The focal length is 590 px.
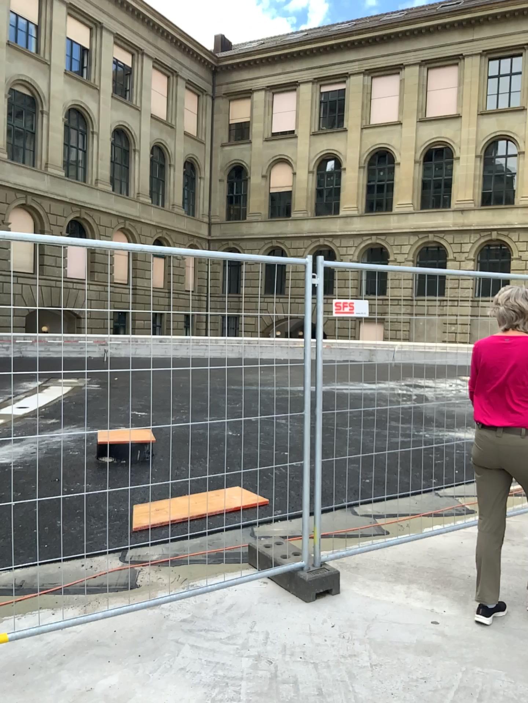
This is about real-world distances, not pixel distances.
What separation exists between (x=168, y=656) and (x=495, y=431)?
199 centimetres

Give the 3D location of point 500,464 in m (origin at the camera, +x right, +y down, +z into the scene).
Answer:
(1.23, 0.60, 3.07)

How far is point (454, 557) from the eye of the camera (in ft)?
12.9

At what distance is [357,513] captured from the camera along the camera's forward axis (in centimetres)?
478

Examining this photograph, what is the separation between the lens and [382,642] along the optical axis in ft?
9.51

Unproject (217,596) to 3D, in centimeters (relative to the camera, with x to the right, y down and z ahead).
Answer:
(-28, 142, 337)

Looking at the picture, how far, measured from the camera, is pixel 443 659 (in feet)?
9.05

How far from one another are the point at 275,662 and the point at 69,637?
3.38 ft

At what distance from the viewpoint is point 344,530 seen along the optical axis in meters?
4.45

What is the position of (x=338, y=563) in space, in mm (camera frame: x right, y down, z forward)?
(481, 1406, 3857)

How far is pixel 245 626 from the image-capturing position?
305 centimetres

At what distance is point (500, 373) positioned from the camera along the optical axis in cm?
308

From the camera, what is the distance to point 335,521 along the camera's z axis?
461 cm

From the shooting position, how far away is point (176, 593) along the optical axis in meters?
3.36
